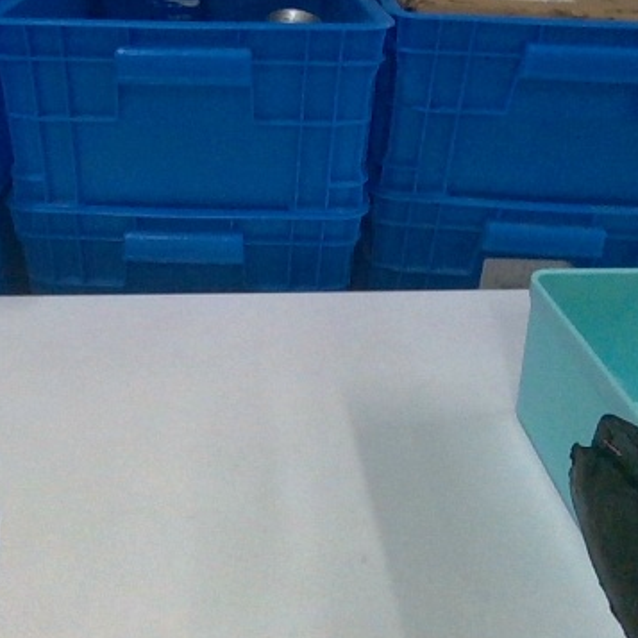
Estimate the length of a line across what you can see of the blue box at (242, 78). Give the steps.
Actual size ≈ 28.9 cm
Edge pixels: (2, 77), (373, 80)
Apparent size = √((373 − 2)² + (80 − 77)²) = 371 px
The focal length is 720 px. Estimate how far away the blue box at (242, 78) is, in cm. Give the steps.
Distance from the camera = focal length × actual size / apparent size = 720 × 28.9 / 371 = 56.1 cm
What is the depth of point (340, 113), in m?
0.571
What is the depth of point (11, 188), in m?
0.636
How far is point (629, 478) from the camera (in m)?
0.091
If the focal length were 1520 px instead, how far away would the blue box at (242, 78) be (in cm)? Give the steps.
Distance from the camera = focal length × actual size / apparent size = 1520 × 28.9 / 371 = 118.4 cm
